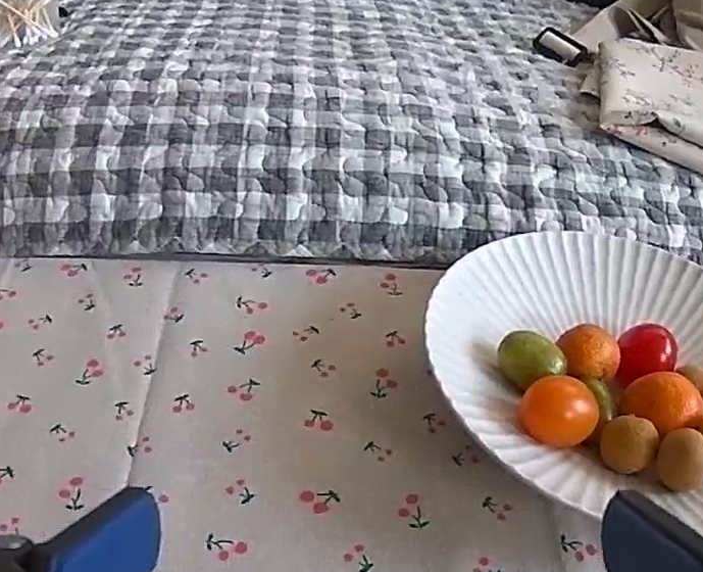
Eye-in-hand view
Distance of point (525, 131) relative to point (676, 409) in inches? -> Approximately 9.9 in.
Distance from point (336, 544) to point (226, 332) in inches? -> Approximately 5.8 in.
Which is the more faraway one, point (676, 409) or point (317, 252)? -> Point (317, 252).
How far apart are point (243, 478) and point (562, 134) in real space, point to point in inches? -> Approximately 13.1 in.
So which is further, point (525, 131) or point (243, 478)? -> Point (525, 131).
